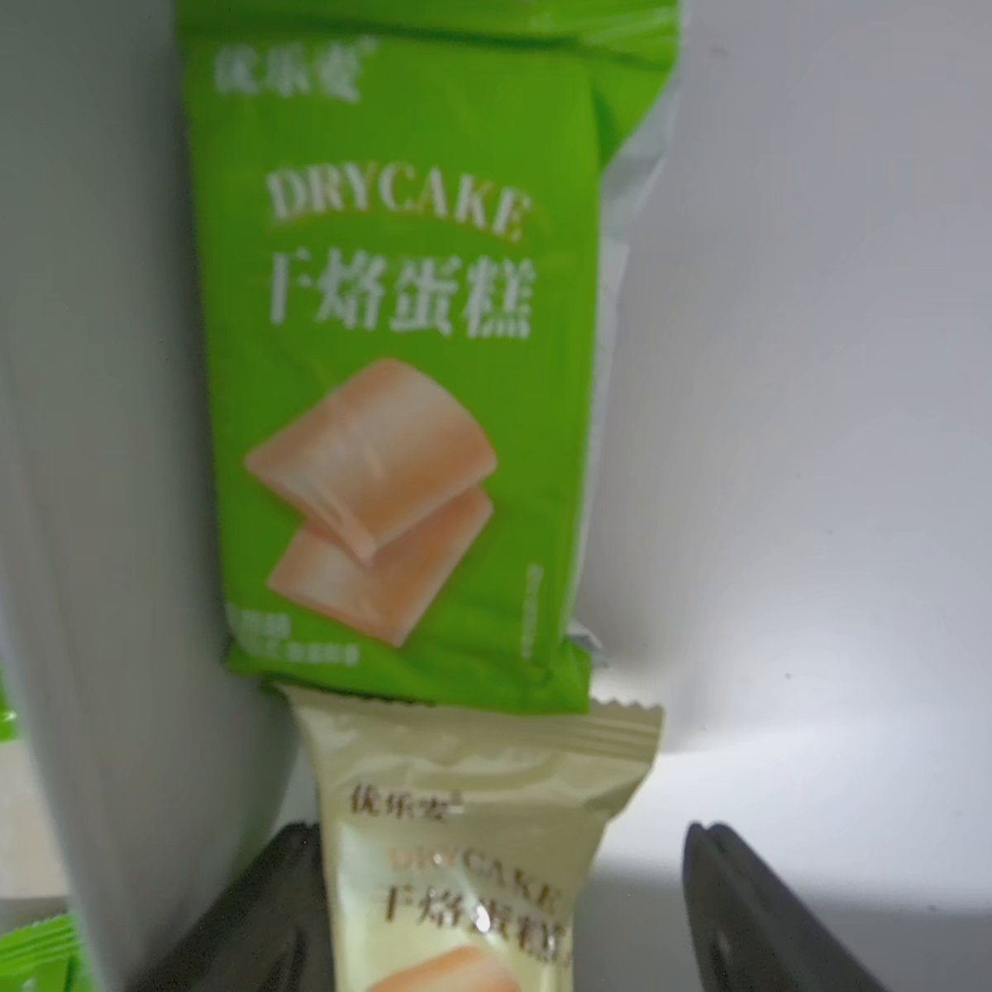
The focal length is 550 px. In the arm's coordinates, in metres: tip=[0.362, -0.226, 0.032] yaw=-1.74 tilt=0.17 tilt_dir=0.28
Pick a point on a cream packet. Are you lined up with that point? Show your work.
Cream packet: at (467, 865)
Going straight down, the gripper lands at: (482, 829)
Gap right in the picture ≈ 0.000 m
Gap up in the picture ≈ 0.013 m (as if seen from straight overhead; perspective puts the point's pixel below the landing spot)
Picture right, in the arm's axes = (cos(yaw), sin(yaw)) = (cos(-1.74), sin(-1.74)) = (-0.168, -0.986)
Picture up, in the arm's axes = (-sin(yaw), cos(yaw)) = (0.986, -0.168)
Move = gap right * picture right + gap up * picture up = 0.000 * (-0.168, -0.986) + 0.013 * (0.986, -0.168) = (0.013, -0.002) m
Goal = tip + move = (0.362, -0.226) + (0.013, -0.002) = (0.375, -0.228) m
Length of the move = sqrt(0.013^2 + (-0.002)^2) = 0.013 m
Lined up (within 0.02 m)? 0.013 < 0.02, so yes
